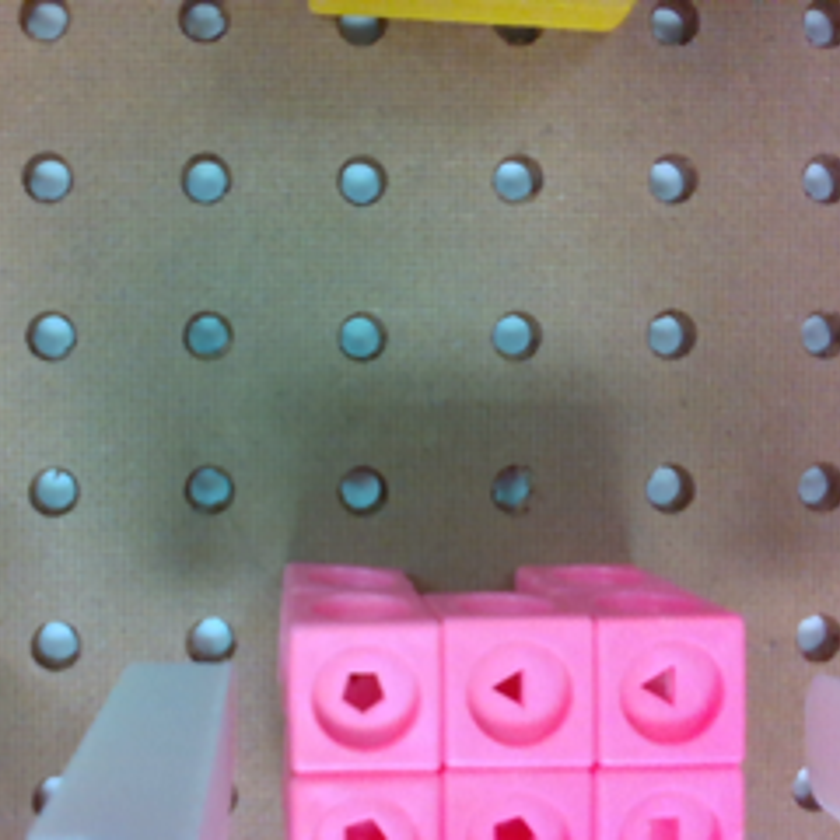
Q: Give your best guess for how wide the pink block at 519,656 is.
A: 0.019 m.
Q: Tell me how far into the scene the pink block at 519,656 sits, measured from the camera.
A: 0.138 m.
